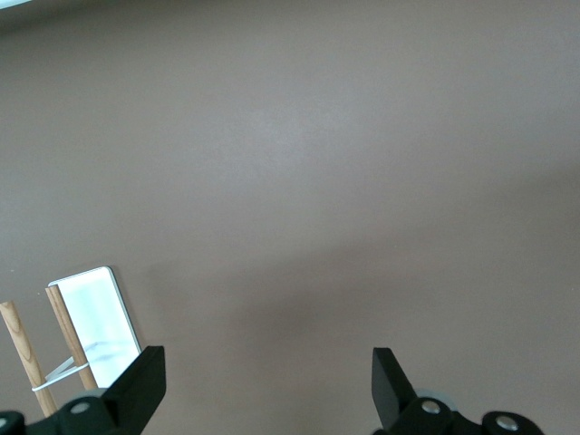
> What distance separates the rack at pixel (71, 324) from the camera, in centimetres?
48.4cm
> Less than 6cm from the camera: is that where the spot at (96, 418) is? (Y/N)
N
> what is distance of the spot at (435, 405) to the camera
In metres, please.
0.103m
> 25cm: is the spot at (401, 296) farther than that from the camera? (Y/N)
Y
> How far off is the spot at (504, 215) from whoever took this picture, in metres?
0.549m
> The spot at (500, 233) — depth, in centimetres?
55.2cm
